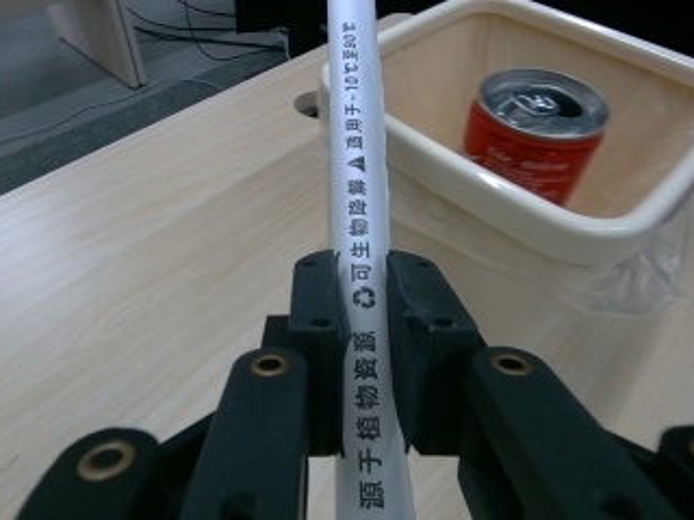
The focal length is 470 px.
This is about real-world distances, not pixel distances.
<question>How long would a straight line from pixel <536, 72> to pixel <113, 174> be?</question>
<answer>Roughly 32.2cm</answer>
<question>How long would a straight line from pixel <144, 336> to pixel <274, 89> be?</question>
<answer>Roughly 30.1cm</answer>
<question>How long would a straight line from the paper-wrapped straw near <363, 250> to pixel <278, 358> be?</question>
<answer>Roughly 3.3cm</answer>
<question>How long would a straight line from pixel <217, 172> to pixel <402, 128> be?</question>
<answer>Roughly 23.8cm</answer>
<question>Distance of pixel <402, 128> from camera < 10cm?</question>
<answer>No</answer>
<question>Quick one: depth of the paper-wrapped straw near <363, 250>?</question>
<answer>Roughly 9.6cm</answer>
